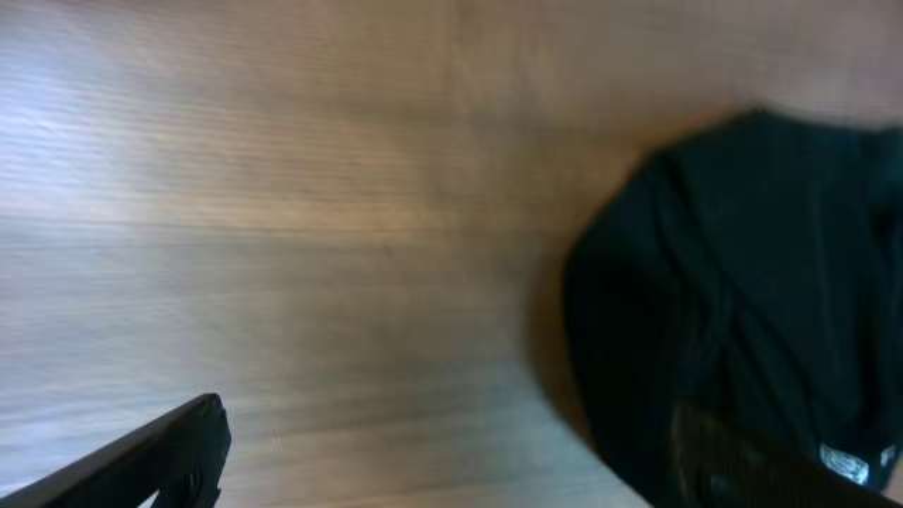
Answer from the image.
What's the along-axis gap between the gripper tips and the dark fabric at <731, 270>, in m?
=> 0.123 metres
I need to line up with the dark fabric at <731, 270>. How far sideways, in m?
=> 0.135 metres right
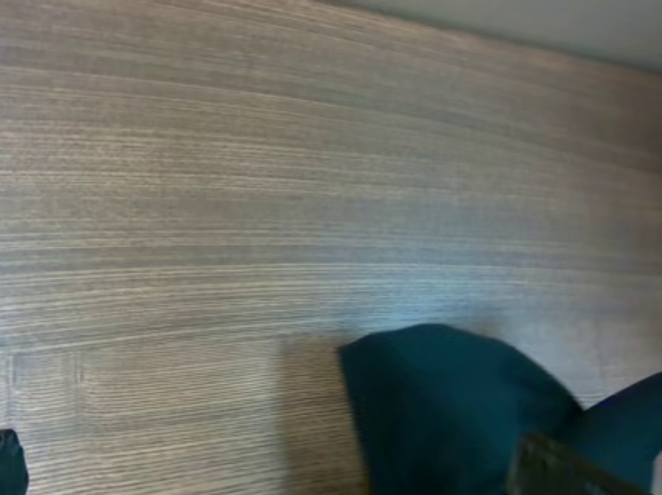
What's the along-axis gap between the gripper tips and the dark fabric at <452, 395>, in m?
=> 0.179 metres
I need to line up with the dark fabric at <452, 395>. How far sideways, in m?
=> 0.114 metres right
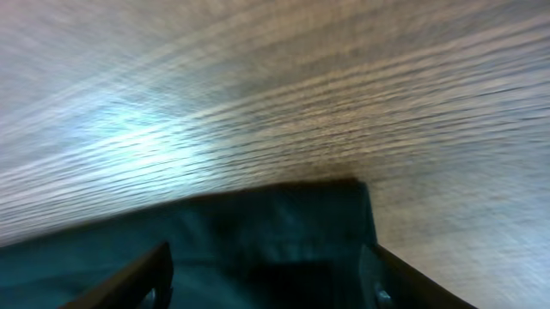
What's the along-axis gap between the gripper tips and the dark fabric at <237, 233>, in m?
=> 0.020 metres
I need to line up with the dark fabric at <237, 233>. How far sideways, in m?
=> 0.014 metres left
